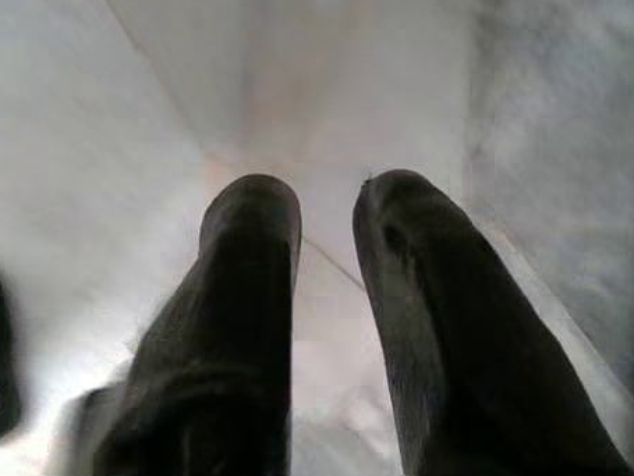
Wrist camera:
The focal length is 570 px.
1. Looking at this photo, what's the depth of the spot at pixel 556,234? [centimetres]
about 69.6 cm
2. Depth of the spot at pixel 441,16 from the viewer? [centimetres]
about 65.6 cm
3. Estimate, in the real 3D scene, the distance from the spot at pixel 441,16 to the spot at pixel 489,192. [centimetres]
about 21.0 cm
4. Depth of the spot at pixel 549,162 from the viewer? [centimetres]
about 68.7 cm
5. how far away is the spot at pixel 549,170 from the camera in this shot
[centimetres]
about 68.8 cm
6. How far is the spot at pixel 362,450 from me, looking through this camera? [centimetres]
about 68.6 cm
